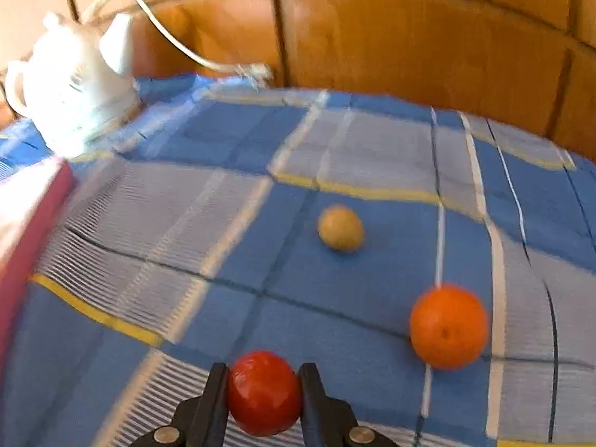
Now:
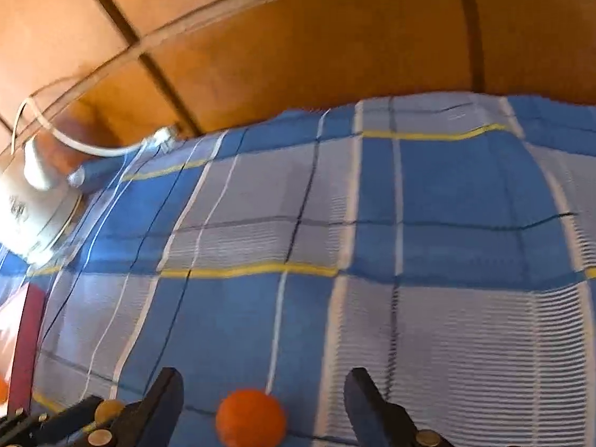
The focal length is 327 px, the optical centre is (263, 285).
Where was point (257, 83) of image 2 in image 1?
[374, 60]
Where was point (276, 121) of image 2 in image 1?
[384, 99]
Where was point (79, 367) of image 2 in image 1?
[131, 254]
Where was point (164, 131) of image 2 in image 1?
[263, 67]
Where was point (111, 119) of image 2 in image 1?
[204, 38]
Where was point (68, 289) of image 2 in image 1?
[118, 174]
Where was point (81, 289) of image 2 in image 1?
[138, 177]
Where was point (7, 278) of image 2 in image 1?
[12, 167]
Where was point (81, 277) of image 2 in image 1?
[138, 166]
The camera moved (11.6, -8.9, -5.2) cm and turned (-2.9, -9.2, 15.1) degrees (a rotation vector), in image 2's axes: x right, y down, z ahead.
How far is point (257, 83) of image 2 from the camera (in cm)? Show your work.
Same point in image 1: (374, 60)
Lens distortion: too large to triangulate
Estimated depth ≈ 34.2 cm
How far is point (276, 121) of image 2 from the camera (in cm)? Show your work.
Same point in image 1: (384, 99)
Lens distortion: too large to triangulate
Estimated depth ≈ 34.7 cm
